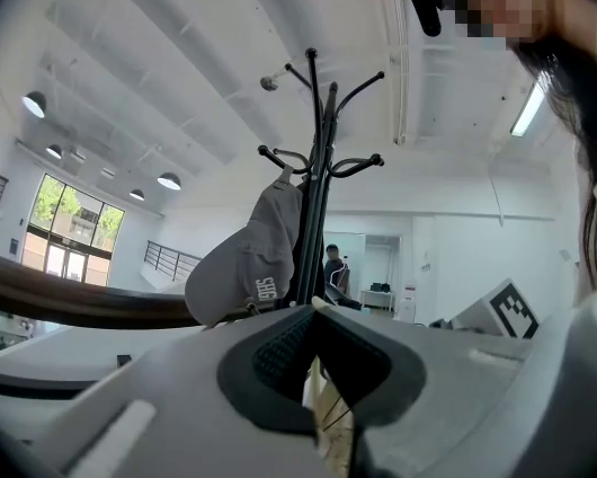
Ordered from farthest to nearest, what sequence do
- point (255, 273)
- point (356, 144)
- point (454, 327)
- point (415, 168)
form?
point (356, 144), point (415, 168), point (255, 273), point (454, 327)

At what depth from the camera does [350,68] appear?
4.787ft

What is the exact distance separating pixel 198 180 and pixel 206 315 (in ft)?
17.062

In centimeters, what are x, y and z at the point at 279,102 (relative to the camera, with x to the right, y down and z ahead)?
(-34.6, -221.9, 226.0)

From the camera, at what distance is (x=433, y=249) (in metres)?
2.021

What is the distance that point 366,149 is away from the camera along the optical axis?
2559 mm

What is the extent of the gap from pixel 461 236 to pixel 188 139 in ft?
17.621

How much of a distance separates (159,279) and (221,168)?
141.76 inches

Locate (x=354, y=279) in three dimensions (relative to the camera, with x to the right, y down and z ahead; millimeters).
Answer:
(1281, 948, 3791)

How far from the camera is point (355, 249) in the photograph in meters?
3.947

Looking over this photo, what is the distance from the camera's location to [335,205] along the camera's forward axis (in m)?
2.564

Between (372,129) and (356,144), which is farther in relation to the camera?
(356,144)

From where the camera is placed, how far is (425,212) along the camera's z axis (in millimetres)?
1966

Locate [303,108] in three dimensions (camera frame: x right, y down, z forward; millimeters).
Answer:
(49, -2121, 2307)

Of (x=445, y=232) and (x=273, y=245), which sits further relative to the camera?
(x=445, y=232)

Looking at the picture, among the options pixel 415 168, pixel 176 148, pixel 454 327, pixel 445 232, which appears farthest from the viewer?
pixel 176 148

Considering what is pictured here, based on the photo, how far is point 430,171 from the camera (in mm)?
2005

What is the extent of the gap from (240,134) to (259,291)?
3.842 metres

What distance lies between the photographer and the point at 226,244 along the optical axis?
0.220 metres

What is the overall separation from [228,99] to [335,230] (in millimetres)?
3616

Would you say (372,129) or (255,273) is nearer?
(255,273)

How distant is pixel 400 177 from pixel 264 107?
2577 millimetres

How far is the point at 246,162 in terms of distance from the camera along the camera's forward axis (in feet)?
12.335
